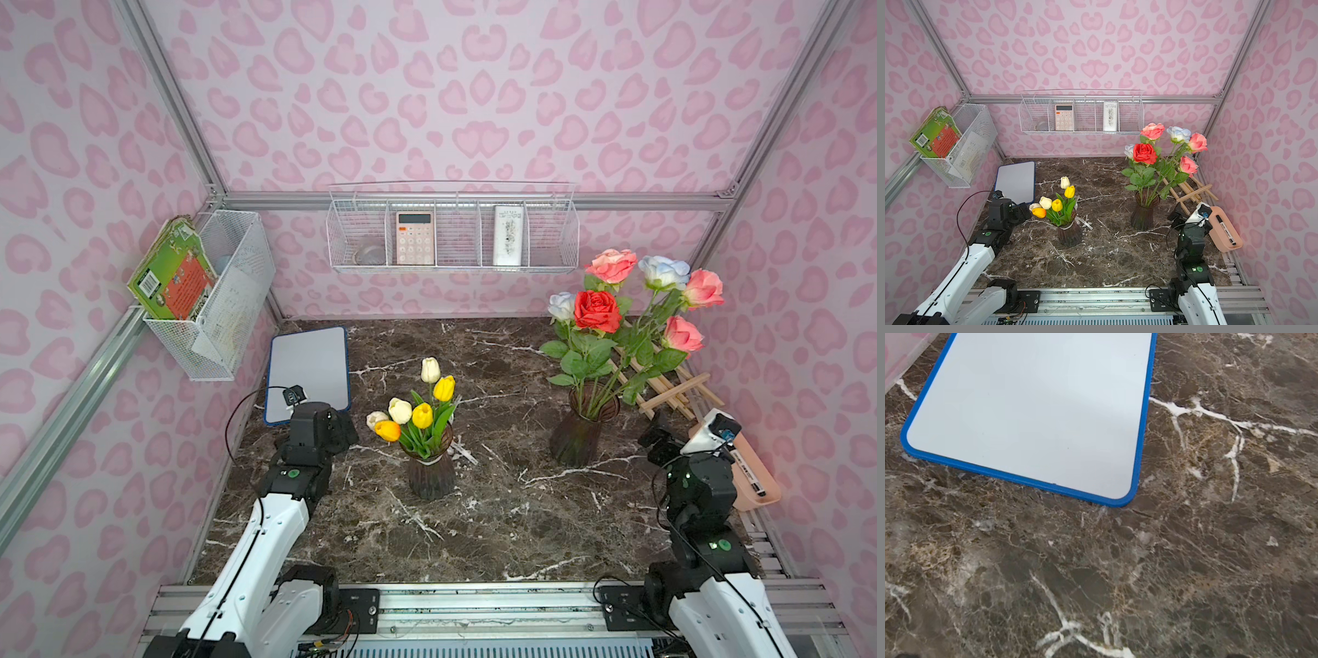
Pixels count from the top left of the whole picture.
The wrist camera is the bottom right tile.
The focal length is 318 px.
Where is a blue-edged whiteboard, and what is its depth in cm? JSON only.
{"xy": [1035, 369], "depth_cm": 32.2}
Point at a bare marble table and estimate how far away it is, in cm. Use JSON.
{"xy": [1314, 527], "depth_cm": 27.8}
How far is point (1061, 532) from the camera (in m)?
0.257
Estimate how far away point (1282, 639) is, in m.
0.237
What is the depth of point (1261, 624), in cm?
24.1
